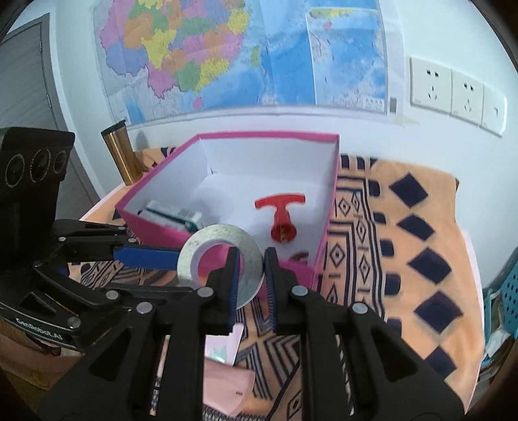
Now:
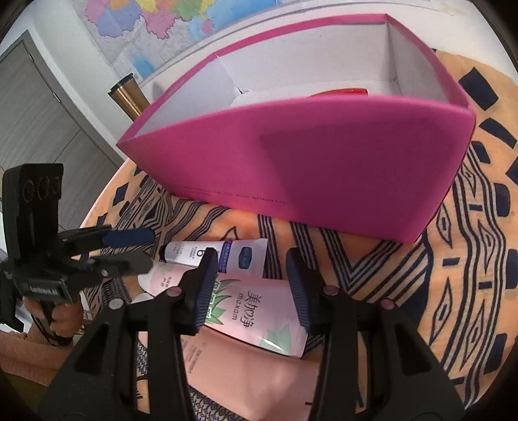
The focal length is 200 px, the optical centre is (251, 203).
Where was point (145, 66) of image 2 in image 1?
[137, 114]
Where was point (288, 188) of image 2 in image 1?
hidden
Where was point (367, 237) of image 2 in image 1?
hidden
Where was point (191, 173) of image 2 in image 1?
hidden
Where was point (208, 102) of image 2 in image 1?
[185, 179]
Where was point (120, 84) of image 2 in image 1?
[113, 129]
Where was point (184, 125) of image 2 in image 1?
[179, 232]
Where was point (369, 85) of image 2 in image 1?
[311, 188]
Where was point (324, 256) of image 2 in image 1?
[249, 311]
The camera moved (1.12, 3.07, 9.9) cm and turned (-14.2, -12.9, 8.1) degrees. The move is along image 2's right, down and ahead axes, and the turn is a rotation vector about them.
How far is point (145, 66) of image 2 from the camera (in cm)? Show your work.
Same point in image 1: (137, 114)
Lens distortion: too large to triangulate
Depth ≈ 43.5 cm
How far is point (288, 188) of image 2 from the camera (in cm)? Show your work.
Same point in image 1: hidden, so can't triangulate
Depth ≈ 11.5 cm
